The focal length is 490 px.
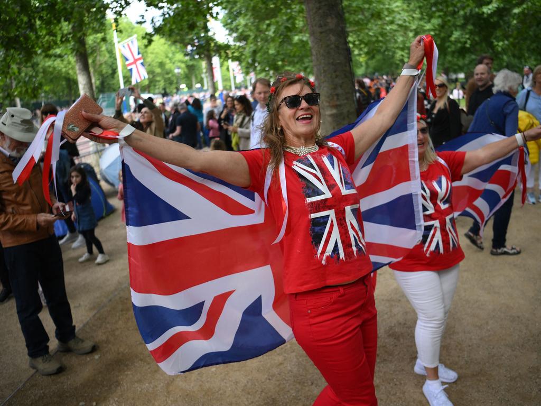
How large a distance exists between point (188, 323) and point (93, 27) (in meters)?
7.30

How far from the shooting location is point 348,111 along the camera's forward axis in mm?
5609

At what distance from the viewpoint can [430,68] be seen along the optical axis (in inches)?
122

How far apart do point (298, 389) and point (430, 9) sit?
44.7ft

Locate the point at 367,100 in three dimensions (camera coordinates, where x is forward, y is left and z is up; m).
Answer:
(11.33, -2.27, 2.39)

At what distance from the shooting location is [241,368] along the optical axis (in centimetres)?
415

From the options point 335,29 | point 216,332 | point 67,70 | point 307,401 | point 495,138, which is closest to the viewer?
point 216,332

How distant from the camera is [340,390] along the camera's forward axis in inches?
95.1

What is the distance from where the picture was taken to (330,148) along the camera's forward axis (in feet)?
8.40

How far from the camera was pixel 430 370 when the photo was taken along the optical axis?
334cm

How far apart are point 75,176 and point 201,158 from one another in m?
5.51

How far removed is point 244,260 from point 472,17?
1932 cm

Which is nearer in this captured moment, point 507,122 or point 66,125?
point 66,125

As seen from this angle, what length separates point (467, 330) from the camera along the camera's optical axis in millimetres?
4316

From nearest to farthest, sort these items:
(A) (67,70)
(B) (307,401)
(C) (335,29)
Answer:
(B) (307,401) → (C) (335,29) → (A) (67,70)

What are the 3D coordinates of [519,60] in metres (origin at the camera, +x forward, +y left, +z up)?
(17.88, -9.15, 5.25)

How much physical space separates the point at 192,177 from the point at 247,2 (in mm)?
13275

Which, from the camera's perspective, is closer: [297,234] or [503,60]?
[297,234]

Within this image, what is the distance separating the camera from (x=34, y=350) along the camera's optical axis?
4.29m

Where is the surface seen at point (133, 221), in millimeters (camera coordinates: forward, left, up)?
(2672, 750, -103)

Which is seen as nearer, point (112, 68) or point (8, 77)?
point (8, 77)

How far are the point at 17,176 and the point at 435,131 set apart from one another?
5991mm

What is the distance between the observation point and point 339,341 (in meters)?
2.34
